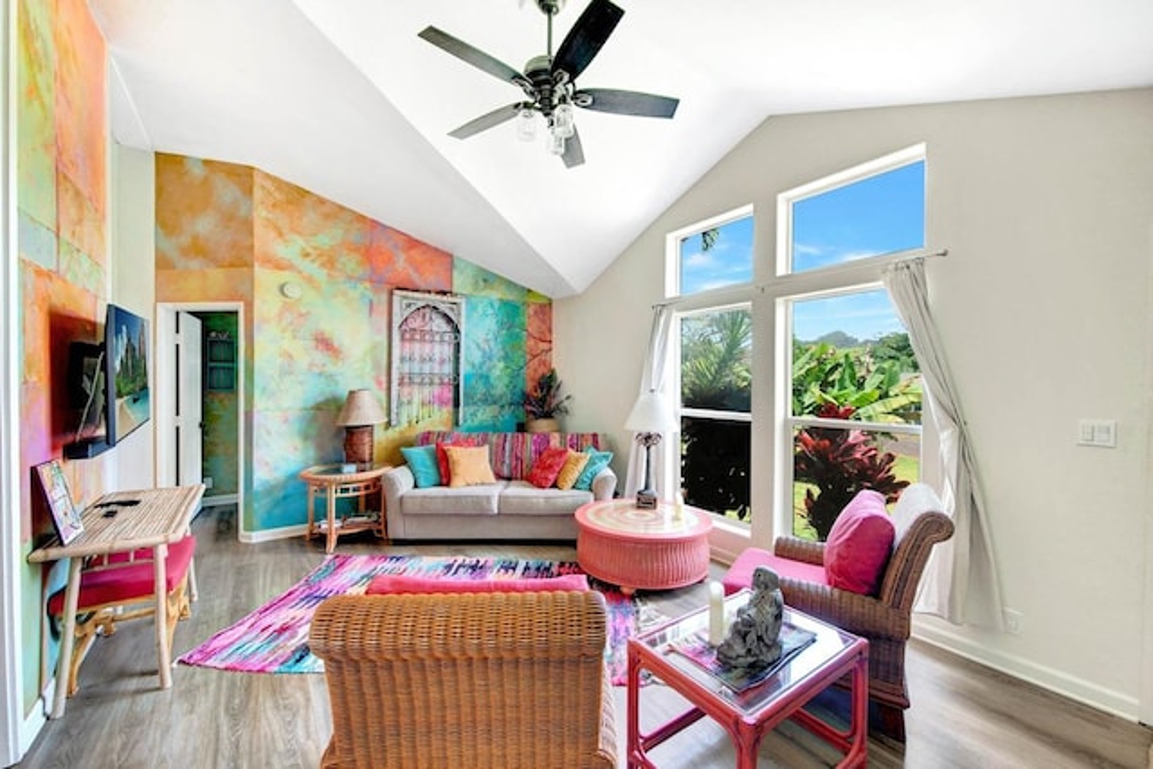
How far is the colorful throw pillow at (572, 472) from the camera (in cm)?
419.5
